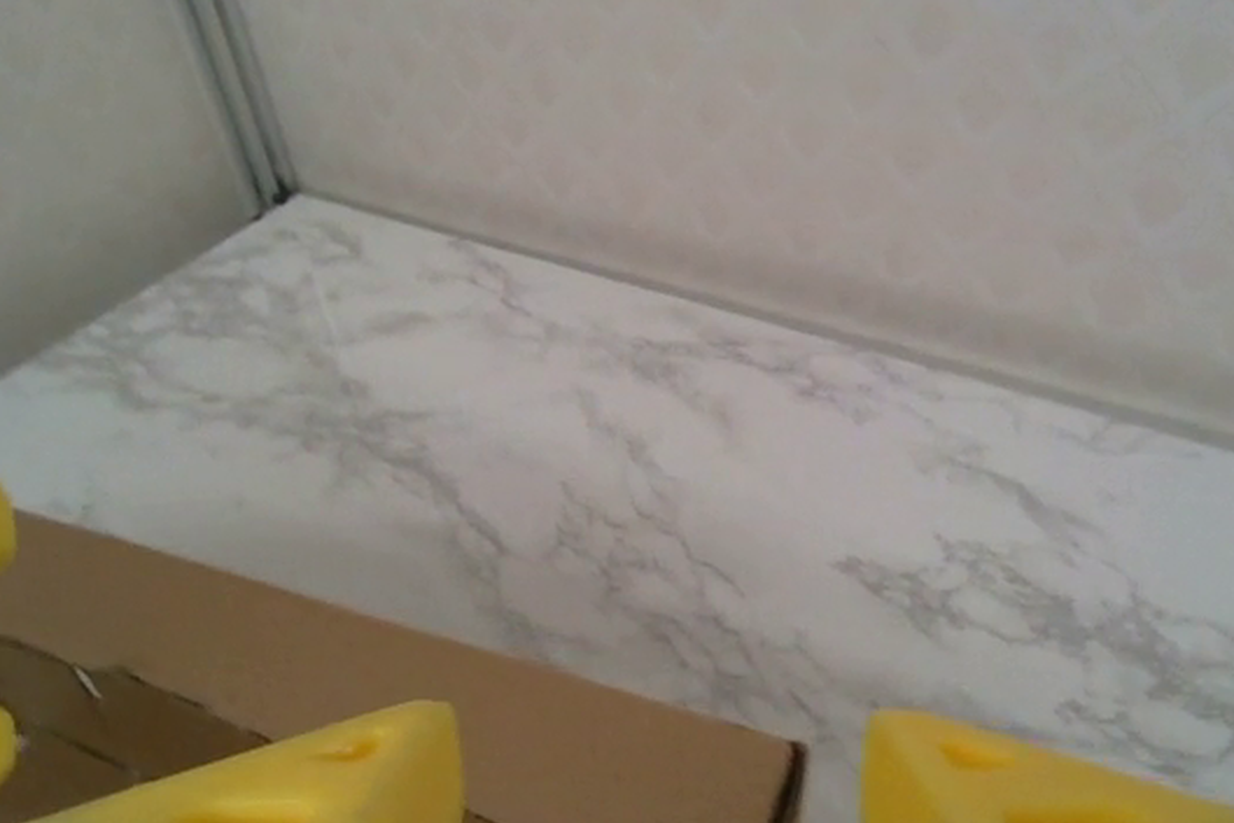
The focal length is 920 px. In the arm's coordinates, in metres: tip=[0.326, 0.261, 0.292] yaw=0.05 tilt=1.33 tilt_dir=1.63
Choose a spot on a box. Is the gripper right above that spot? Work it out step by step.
Box: at (626, 821)
Spot straight below the gripper: below the image
Gap right in the image ≈ -0.015 m
Gap up in the image ≈ 0.048 m
Image right, in the arm's axes = (cos(yaw), sin(yaw)) = (cos(0.05), sin(0.05)) = (0.999, 0.050)
Image up, in the arm's axes = (-sin(yaw), cos(yaw)) = (-0.050, 0.999)
Move = gap right · image right + gap up · image up = -0.015 · (0.999, 0.050) + 0.048 · (-0.050, 0.999) = (-0.017, 0.047) m
Goal = tip + move = (0.326, 0.261) + (-0.017, 0.047) = (0.309, 0.308) m
Length of the move = √((-0.017)² + 0.047²) = 0.050 m
Lined up (within 0.02 m)? 0.050 ≥ 0.02, so no
